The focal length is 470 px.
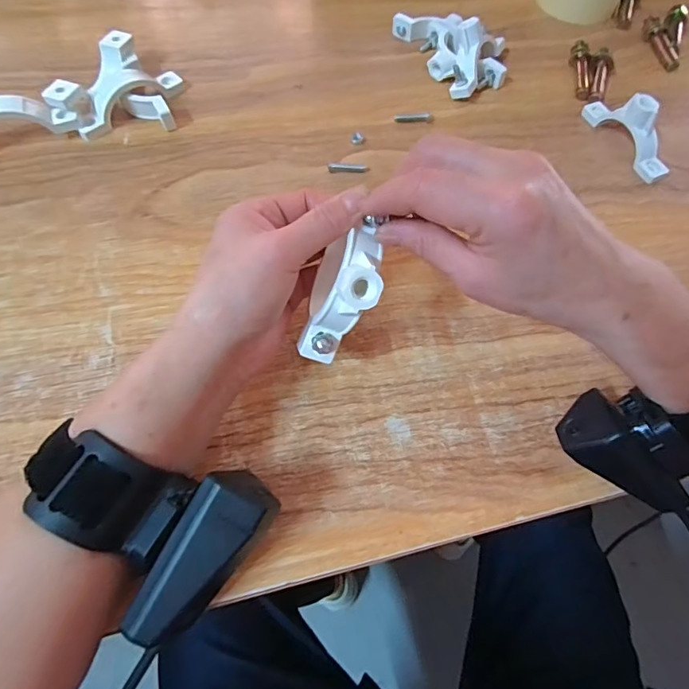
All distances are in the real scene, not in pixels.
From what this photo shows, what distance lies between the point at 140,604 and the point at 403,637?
2.669 feet

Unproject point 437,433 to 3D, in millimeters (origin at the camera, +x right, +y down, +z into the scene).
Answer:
(54, 49, 270)

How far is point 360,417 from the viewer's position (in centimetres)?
27.5

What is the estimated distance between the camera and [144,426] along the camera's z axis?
211 mm

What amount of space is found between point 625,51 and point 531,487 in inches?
16.99

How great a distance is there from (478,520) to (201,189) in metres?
0.286

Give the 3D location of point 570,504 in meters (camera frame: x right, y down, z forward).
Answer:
(0.123, 0.085, 0.253)

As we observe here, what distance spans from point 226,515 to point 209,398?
0.051 m

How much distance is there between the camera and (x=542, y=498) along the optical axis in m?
0.255

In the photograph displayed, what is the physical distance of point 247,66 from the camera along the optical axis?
0.401 meters

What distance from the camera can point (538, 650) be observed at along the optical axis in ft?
1.531

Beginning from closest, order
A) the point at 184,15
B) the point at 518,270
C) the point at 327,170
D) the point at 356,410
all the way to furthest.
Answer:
1. the point at 518,270
2. the point at 356,410
3. the point at 327,170
4. the point at 184,15

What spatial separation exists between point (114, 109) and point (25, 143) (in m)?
0.069

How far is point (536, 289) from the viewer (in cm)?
18.5

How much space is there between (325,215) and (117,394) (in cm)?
12.0

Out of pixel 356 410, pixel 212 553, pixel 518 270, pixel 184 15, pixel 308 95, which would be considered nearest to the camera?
pixel 518 270

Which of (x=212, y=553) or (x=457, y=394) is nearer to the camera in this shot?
(x=212, y=553)

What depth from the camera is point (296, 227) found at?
0.220 meters

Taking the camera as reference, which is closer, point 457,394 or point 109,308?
point 457,394

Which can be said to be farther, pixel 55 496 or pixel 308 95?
pixel 308 95

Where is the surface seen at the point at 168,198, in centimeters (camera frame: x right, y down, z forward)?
(-12.5, -10.7, 34.4)

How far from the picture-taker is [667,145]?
0.368 meters

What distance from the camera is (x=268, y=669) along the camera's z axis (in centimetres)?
46.6
